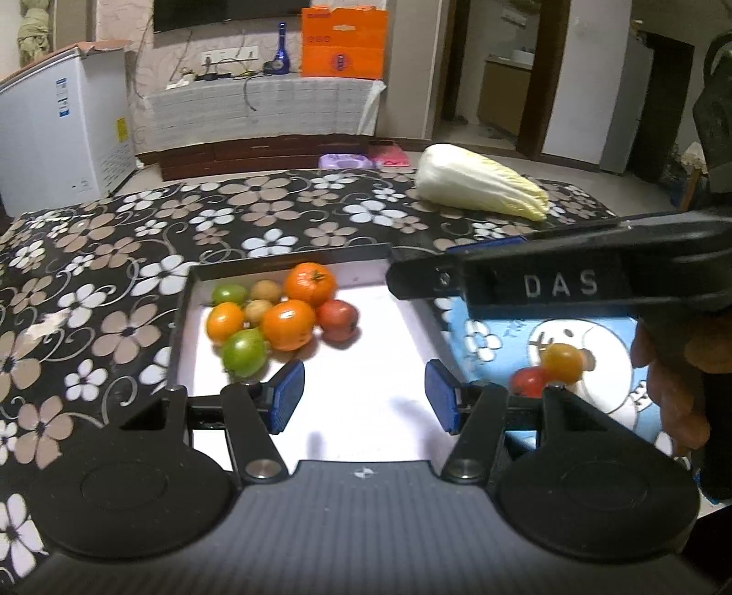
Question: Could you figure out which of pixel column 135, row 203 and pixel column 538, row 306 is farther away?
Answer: Pixel column 135, row 203 is farther.

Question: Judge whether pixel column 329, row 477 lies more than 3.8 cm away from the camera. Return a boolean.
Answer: True

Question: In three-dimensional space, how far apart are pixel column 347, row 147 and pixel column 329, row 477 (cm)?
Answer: Roughly 180.4 cm in a straight line.

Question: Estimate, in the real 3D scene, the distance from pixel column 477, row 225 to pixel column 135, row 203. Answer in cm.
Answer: Just about 50.0 cm.

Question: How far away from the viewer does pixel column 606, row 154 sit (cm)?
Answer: I'd estimate 247.4 cm.

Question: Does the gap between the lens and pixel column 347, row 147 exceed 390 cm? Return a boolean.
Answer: False

